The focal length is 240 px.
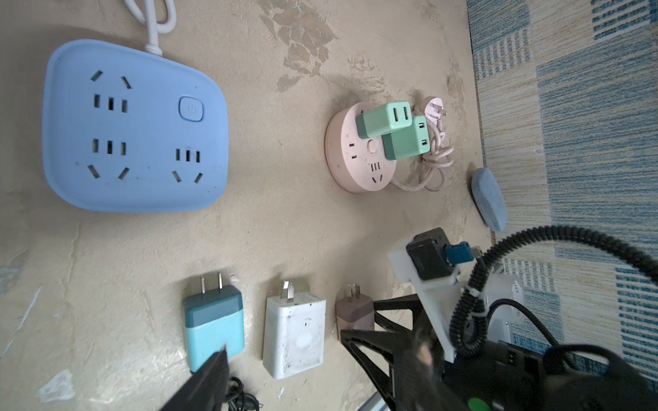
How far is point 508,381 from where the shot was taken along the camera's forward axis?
0.182m

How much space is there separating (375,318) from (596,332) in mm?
591

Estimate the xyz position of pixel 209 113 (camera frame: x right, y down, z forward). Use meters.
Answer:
(-0.084, -0.060, 0.158)

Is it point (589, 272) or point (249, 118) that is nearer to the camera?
point (249, 118)

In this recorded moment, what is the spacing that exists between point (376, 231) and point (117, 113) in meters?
0.280

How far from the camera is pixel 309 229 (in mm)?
253

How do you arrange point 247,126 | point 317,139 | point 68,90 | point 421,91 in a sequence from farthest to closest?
point 421,91 → point 317,139 → point 247,126 → point 68,90

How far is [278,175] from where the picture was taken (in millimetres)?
227

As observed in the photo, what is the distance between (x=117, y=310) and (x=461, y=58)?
628 mm

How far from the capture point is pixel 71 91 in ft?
0.380

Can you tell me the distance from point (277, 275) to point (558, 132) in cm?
64.6

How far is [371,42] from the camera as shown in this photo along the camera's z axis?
30.7 centimetres

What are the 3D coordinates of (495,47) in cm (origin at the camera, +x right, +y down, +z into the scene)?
(39.1, -34.9, 56.4)

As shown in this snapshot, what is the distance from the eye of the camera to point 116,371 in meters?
0.158

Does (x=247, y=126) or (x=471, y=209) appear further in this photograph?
(x=471, y=209)

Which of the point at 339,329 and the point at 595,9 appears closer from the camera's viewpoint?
the point at 339,329

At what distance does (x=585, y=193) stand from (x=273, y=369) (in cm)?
66.9

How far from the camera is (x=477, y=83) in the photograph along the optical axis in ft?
1.977

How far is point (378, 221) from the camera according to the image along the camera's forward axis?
1.062 ft

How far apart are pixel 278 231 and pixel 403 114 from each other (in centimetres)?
17.8

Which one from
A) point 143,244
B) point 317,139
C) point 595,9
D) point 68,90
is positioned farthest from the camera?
point 595,9

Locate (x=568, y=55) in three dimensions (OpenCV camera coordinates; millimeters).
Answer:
(478, -280, 488)

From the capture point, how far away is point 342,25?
0.273m
